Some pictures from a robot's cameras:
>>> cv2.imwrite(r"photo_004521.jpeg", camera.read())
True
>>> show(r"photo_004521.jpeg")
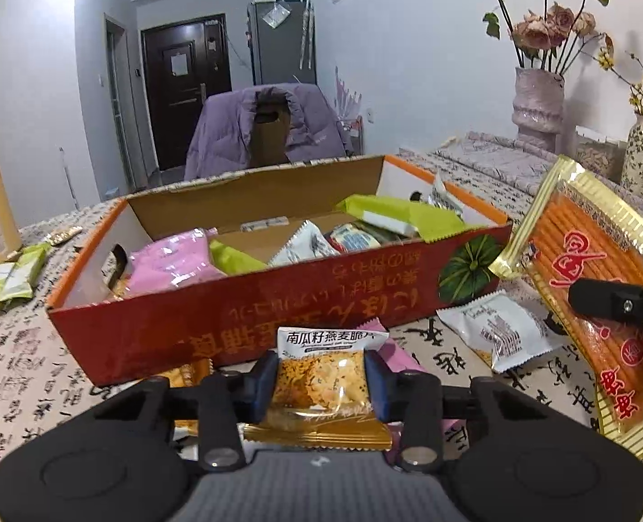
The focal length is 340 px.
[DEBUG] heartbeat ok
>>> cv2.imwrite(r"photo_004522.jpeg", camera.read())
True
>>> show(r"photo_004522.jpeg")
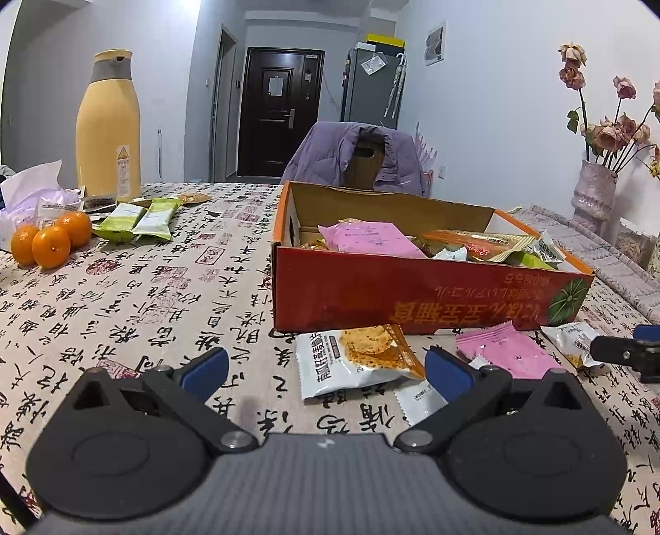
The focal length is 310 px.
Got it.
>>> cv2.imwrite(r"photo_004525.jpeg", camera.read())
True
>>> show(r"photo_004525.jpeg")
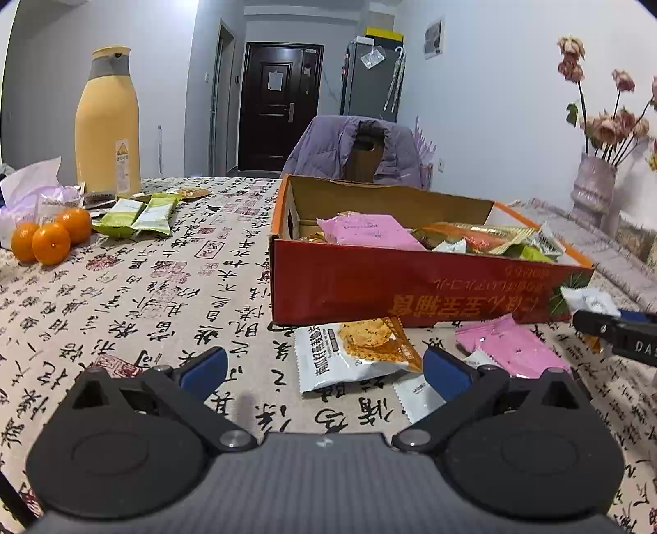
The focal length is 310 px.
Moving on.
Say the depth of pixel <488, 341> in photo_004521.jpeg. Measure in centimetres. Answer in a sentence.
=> It's about 19 cm away.
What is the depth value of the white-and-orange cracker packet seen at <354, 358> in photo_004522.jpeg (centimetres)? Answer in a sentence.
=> It's 18 cm away.
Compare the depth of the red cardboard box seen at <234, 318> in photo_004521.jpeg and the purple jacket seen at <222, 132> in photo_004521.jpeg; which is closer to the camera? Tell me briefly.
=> Should be the red cardboard box.
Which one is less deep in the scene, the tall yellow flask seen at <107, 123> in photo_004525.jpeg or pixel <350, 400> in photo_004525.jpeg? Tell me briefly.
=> Pixel <350, 400> in photo_004525.jpeg, I think.
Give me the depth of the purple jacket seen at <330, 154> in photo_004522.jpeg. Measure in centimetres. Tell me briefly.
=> Maybe 118 cm.
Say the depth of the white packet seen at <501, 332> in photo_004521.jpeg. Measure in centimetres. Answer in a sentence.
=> The depth is 19 cm.
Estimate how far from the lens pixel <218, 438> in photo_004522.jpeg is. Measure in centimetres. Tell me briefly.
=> 6 cm from the camera.
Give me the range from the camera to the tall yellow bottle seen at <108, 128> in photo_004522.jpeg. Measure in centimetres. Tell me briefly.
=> 40 cm or so.
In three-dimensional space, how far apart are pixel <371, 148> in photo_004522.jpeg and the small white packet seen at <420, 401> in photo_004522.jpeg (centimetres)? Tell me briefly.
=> 121 cm
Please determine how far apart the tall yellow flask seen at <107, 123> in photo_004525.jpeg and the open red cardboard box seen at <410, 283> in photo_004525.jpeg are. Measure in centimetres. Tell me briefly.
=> Looks like 55 cm.
